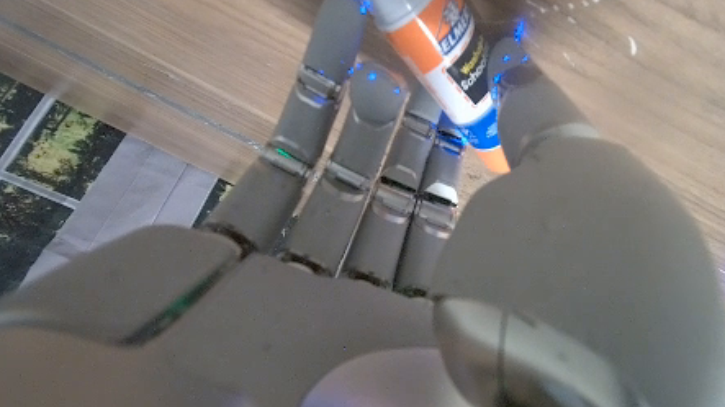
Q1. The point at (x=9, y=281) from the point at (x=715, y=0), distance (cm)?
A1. 76.1 centimeters

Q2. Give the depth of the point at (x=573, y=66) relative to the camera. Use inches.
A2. 4.7 inches

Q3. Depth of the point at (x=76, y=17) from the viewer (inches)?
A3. 11.9 inches

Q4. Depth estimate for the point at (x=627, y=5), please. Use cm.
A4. 9.2 centimeters

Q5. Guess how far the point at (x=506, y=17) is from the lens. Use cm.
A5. 11.7 centimeters

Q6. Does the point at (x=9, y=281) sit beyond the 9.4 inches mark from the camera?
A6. yes

